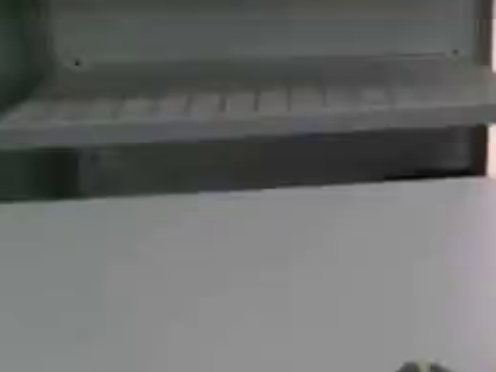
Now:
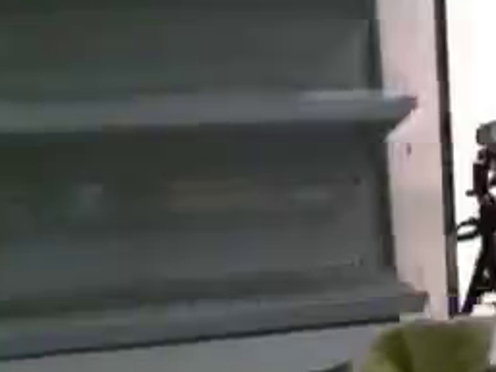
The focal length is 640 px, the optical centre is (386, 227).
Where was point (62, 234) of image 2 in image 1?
[139, 2]
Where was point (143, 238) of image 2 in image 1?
[224, 10]
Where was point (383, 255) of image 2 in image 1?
[478, 43]
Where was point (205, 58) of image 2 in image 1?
out of view
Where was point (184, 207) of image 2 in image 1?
out of view
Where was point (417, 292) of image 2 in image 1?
out of view
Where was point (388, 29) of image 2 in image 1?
out of view
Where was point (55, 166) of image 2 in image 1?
out of view
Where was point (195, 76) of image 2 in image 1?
out of view
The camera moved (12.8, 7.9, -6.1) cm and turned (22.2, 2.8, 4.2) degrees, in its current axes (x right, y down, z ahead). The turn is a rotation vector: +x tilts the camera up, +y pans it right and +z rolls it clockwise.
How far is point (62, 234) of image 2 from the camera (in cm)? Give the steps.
Same point in image 1: (139, 2)
Lens distortion: small
Corrected for the turn = (139, 2) rotated by (-22.2, -2.8, -4.2) degrees = (109, 276)
Parallax in x = 109 - 62 = 47 px
Pixels from centre = 109 - 386 = -277 px
Depth = (focal length * move right - pixels from centre * move ahead) / parallax = (640 * 12.8 - (-277) * (-6.1)) / 47 = (8192 - 1689.7) / 47 = 6502.3 / 47 = 138.3 cm
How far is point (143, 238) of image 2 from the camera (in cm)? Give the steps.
Same point in image 1: (224, 10)
Lens distortion: small
Corrected for the turn = (224, 10) rotated by (-22.2, -2.8, -4.2) degrees = (193, 277)
Parallax in x = 193 - 143 = 50 px
Pixels from centre = 193 - 386 = -193 px
Depth = (focal length * move right - pixels from centre * move ahead) / parallax = (640 * 12.8 - (-193) * (-6.1)) / 50 = (8192 - 1177.3) / 50 = 7014.7 / 50 = 140.3 cm
